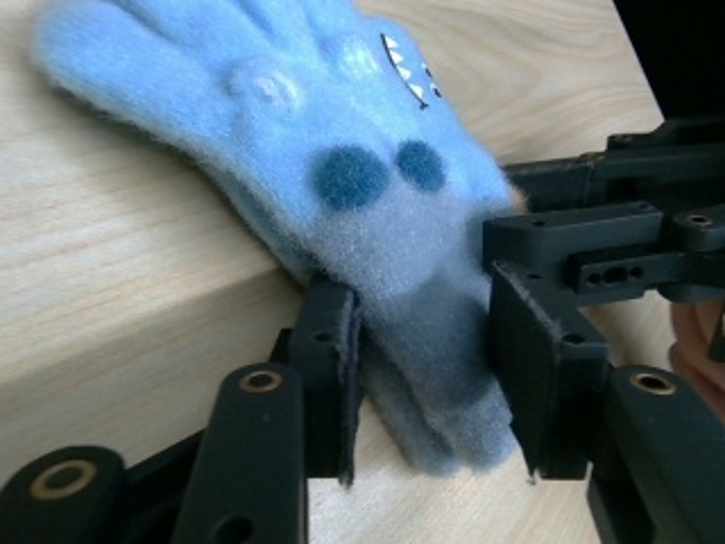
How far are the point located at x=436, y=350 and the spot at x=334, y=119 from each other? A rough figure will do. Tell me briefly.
Approximately 5 centimeters.
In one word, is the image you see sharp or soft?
Soft
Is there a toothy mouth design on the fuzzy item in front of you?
Yes, there is a mouth with white pointed teeth on it.
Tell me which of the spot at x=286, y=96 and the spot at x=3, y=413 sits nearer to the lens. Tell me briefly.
Should be the spot at x=3, y=413.
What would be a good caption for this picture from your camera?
Black gripper jaws close in on a fuzzy blue and grey glove lying on a wooden surface.
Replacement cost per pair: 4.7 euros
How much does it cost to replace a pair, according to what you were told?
Replacing a pair costs 4.7 euros.
